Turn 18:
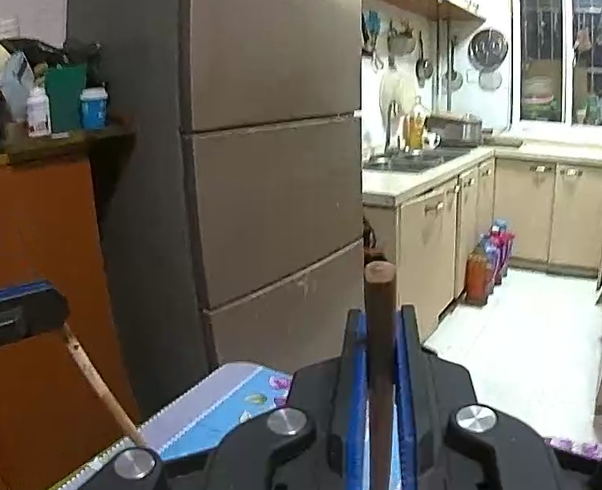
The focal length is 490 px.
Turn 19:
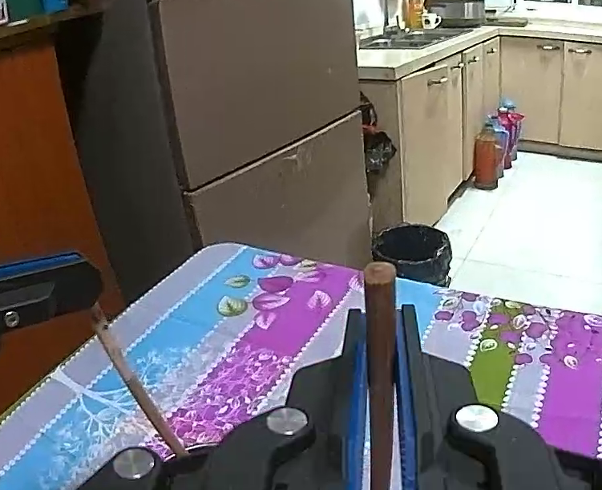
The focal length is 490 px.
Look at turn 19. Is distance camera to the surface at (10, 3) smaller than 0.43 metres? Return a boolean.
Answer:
false
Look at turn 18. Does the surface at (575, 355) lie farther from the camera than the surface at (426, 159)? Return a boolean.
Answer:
false
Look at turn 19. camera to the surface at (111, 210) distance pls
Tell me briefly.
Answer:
Around 1.11 metres.
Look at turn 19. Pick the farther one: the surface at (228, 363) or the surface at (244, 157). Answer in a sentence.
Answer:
The surface at (244, 157) is farther.
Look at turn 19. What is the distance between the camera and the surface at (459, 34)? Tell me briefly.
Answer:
2.27 metres from the camera.
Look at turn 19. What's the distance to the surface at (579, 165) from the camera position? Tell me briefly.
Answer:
Around 2.57 metres.
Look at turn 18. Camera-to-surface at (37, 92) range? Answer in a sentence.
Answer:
Its depth is about 0.81 metres.
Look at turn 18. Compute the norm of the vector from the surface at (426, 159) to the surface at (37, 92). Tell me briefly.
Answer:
Roughly 2.01 metres in a straight line.
